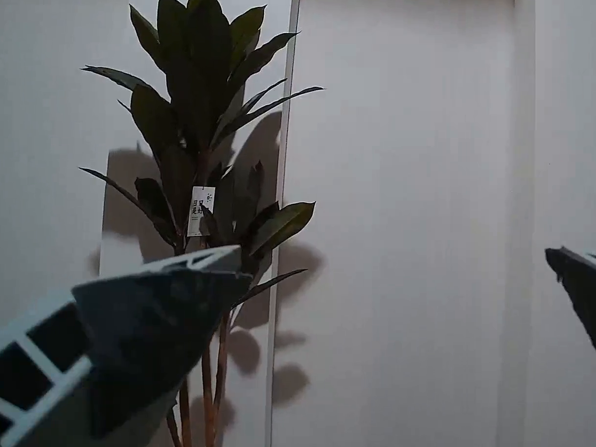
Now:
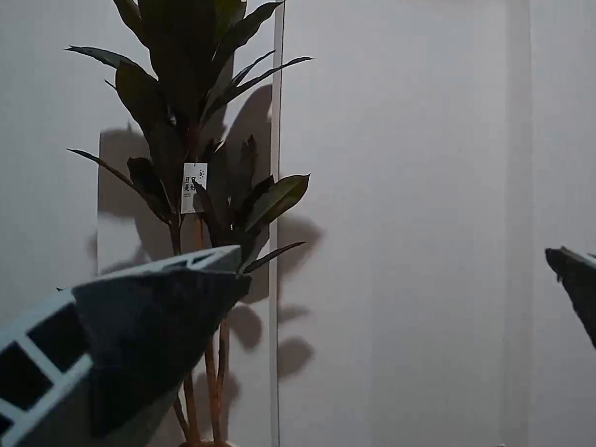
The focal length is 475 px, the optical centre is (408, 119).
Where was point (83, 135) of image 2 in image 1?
[92, 154]
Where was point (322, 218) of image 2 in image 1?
[324, 245]
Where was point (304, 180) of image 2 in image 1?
[309, 208]
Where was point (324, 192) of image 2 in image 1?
[326, 223]
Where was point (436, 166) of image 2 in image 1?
[438, 197]
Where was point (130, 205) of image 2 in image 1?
[135, 224]
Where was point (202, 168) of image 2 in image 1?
[210, 192]
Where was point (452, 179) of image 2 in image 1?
[454, 211]
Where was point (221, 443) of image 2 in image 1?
out of view
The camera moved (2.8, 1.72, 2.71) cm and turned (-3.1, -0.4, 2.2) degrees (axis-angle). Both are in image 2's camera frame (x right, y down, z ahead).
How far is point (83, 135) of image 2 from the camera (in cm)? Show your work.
Same point in image 1: (92, 154)
Lens distortion: too large to triangulate
Depth by eye ≈ 143.8 cm
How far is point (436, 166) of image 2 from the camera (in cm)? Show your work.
Same point in image 1: (438, 197)
Lens distortion: small
Corrected for the turn = (438, 197) rotated by (3.1, 0.4, -2.2) degrees = (444, 170)
Parallax in x = 444 - 436 = 8 px, too small to triangulate
Depth by eye ≈ 163.8 cm
